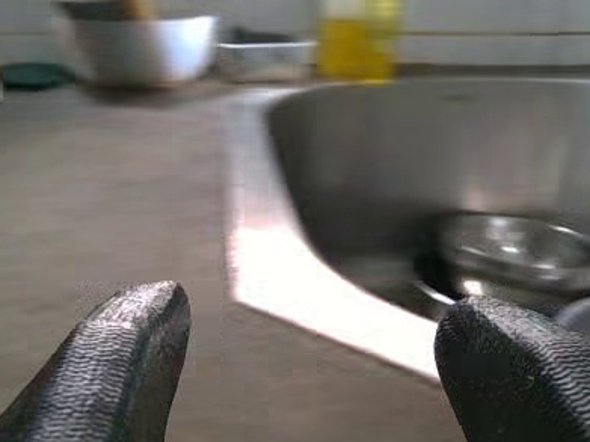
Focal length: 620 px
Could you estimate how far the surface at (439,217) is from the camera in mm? roughly 622 mm
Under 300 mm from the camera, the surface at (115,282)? yes
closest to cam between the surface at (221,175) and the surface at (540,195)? the surface at (221,175)
